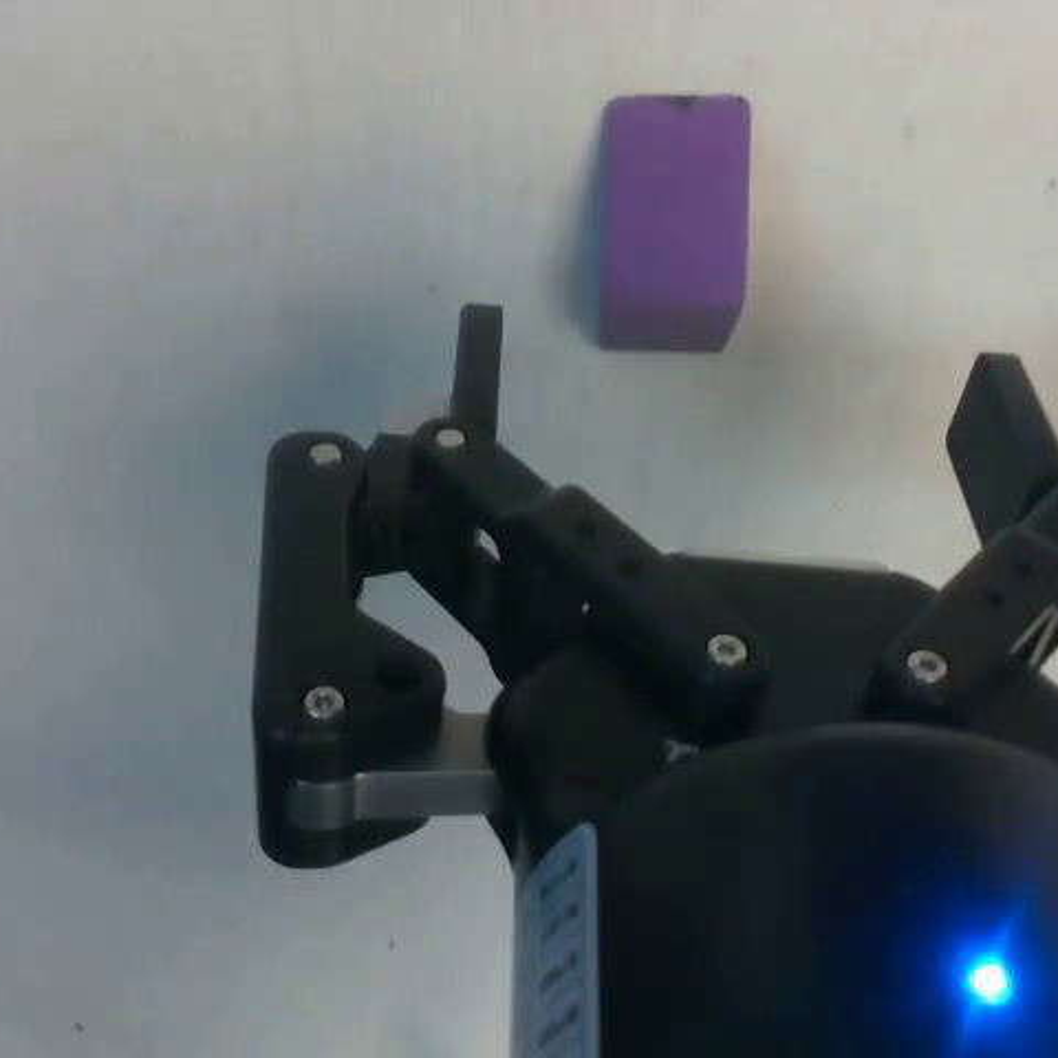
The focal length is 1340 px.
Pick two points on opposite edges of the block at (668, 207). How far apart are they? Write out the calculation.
Physical size ≈ 5.6 cm
Edges: (665, 351), (672, 96)
Size in the image = √((672 − 665)² + (351 − 96)²) = 255 px
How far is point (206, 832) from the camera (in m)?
0.413
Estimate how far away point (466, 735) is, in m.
0.151
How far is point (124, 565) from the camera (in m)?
0.349
